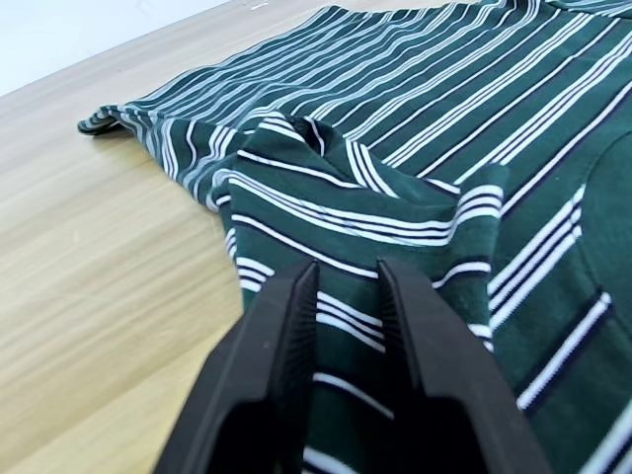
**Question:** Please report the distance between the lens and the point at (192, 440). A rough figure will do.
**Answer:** Its depth is about 0.05 metres.

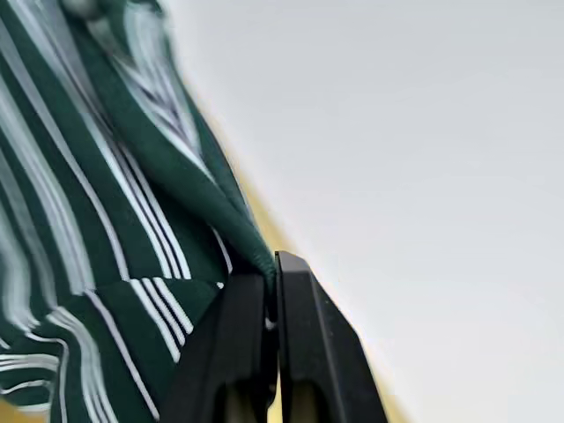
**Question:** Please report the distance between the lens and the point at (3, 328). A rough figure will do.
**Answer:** Its depth is about 0.15 metres.

